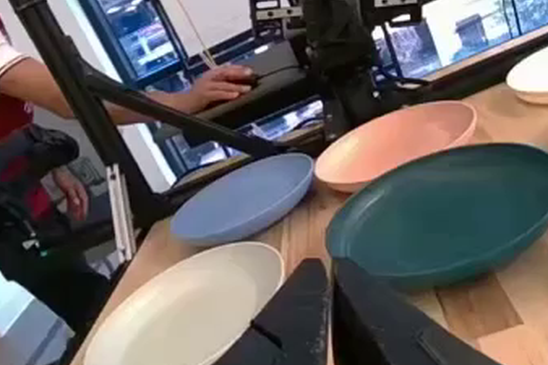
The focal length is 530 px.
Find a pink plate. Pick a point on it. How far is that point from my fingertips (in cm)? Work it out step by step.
Where the fingertips would meet: at (330, 279), depth ≈ 10.9 cm
Pink plate: at (427, 128), depth ≈ 67.4 cm
Ahead = object depth - fingertip depth = 67.4 - 10.9 = 56.5 cm
Right of the fingertips ≈ 17.9 cm
Down from the fingertips ≈ -9.5 cm
Total distance = sqrt(ahead^2 + right^2 + down^2) = sqrt(56.5^2 + 17.9^2 + (-9.5)^2) = 60.0 cm
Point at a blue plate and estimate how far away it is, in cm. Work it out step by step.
Position in the image: (240, 205)
Opposite edges: (178, 236), (312, 168)
Apparent size = sqrt((312 - 178)^2 + (236 - 168)^2) = 150 px
Actual size ≈ 18.5 cm
Depth = focal length * actual size / apparent size = 530 * 18.5 / 150 = 65.4 cm
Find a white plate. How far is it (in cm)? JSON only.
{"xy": [179, 323], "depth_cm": 50.5}
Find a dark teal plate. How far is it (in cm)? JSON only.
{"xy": [438, 223], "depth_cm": 46.6}
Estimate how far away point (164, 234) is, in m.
0.752
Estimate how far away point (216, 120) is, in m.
1.104
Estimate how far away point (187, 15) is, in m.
3.335
